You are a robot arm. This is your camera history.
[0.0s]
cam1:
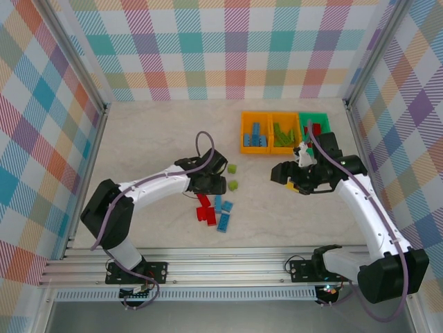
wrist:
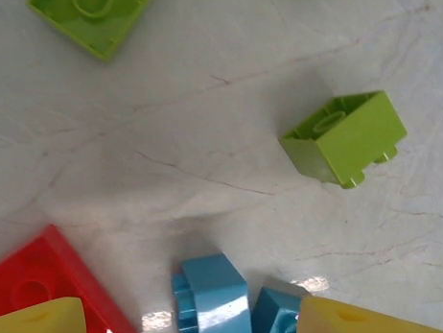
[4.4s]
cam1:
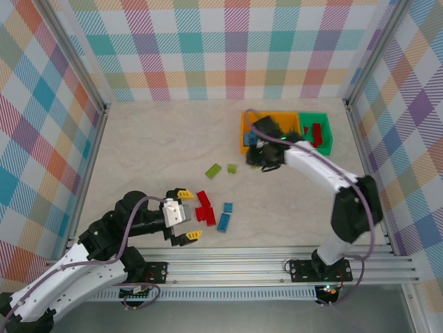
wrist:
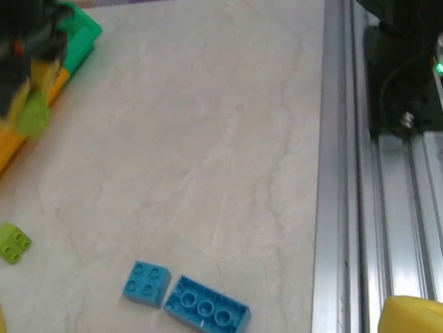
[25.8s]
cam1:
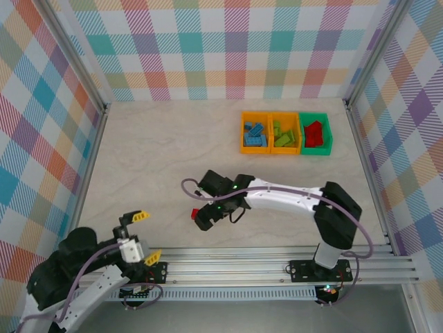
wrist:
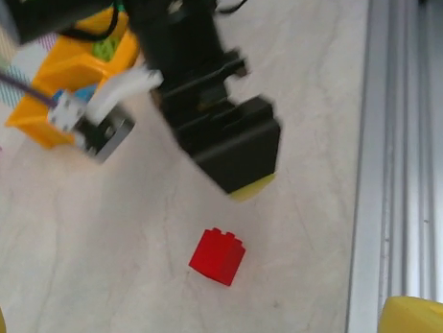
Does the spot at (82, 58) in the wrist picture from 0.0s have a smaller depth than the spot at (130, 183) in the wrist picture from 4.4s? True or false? True
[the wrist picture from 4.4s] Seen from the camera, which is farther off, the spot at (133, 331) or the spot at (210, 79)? The spot at (210, 79)
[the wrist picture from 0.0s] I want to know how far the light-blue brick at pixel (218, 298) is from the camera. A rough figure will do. 5 in
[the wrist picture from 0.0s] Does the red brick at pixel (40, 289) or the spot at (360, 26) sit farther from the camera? The spot at (360, 26)
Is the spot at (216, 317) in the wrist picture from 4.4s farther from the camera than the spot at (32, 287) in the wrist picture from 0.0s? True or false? True
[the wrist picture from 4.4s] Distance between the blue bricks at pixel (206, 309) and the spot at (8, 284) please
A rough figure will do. 8 in
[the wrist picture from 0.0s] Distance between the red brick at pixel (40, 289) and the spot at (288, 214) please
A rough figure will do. 4 in
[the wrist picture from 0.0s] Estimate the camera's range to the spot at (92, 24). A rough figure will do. 5 in
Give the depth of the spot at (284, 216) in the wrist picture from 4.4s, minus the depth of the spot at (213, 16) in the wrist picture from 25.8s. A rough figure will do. 5 in
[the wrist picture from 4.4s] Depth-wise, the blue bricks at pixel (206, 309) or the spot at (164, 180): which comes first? The blue bricks at pixel (206, 309)
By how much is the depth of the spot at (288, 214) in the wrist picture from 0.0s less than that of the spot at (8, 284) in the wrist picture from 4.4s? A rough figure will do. 8 in
